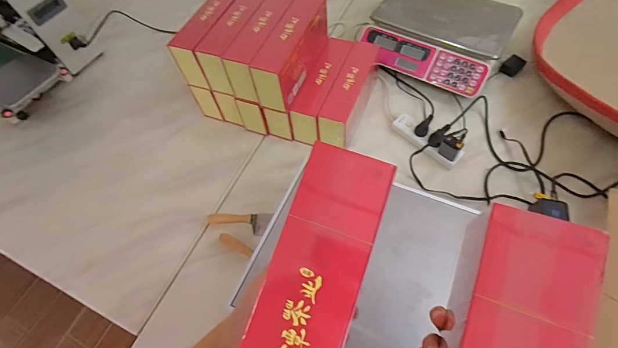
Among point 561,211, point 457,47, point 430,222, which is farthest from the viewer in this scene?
point 457,47

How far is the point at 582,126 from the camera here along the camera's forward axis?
0.785 m

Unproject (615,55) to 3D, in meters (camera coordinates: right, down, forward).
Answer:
(0.967, -0.375, 1.036)

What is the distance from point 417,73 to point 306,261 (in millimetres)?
754

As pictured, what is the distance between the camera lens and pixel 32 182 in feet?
2.726

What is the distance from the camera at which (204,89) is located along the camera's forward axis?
2.633 ft

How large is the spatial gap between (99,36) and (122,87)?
192 mm

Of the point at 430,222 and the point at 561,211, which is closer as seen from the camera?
the point at 430,222

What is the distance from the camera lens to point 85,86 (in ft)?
3.535

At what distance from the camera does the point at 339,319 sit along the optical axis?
22.9 cm

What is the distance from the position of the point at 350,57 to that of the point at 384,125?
0.189 m

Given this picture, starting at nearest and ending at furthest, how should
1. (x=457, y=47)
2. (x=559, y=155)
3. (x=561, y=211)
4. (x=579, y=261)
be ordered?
(x=579, y=261)
(x=561, y=211)
(x=559, y=155)
(x=457, y=47)

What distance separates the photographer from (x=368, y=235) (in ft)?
0.796

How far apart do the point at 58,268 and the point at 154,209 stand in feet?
0.742

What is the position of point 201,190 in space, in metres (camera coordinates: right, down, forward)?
(-0.288, 0.043, 0.891)

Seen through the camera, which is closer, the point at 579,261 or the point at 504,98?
the point at 579,261

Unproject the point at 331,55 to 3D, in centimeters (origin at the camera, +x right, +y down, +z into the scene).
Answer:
(5.5, -29.7, 82.3)

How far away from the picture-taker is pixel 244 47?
68.7 cm

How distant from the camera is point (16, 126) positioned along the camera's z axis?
96.3 centimetres

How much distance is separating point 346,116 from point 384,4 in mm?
414

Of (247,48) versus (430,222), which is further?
(247,48)

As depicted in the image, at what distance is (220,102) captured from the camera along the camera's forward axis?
84.6 cm

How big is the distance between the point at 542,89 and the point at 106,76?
1.327 m
